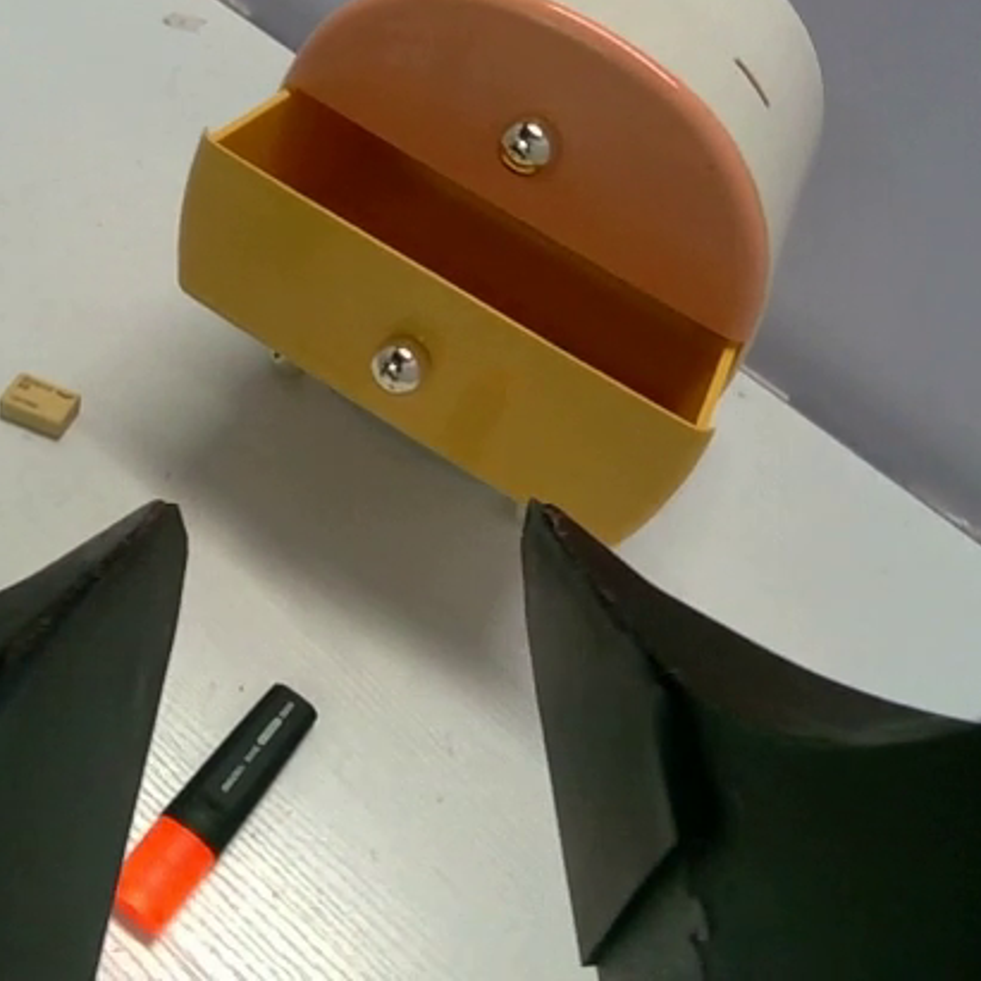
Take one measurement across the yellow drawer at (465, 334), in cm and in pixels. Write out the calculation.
Actual size ≈ 22.1 cm
Opposite edges: (189, 179), (692, 462)
Size in pixels = sqrt((692 - 189)^2 + (462 - 179)^2) = 577 px
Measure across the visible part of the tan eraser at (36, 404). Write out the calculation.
Actual size ≈ 3.6 cm
Opposite edges: (5, 393), (74, 419)
Size in pixels = sqrt((74 - 5)^2 + (419 - 393)^2) = 74 px
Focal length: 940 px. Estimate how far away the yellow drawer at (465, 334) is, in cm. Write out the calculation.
Distance from the camera = focal length * actual size / size in pixels = 940 * 22.1 / 577 = 36.0 cm
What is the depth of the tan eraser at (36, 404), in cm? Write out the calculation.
Distance from the camera = focal length * actual size / size in pixels = 940 * 3.6 / 74 = 45.7 cm
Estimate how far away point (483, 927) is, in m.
0.369
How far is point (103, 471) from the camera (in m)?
0.456
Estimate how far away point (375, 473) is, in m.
0.500
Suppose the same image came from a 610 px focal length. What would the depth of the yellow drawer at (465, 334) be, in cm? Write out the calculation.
Distance from the camera = focal length * actual size / size in pixels = 610 * 22.1 / 577 = 23.4 cm
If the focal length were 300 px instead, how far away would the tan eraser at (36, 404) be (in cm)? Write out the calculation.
Distance from the camera = focal length * actual size / size in pixels = 300 * 3.6 / 74 = 14.6 cm
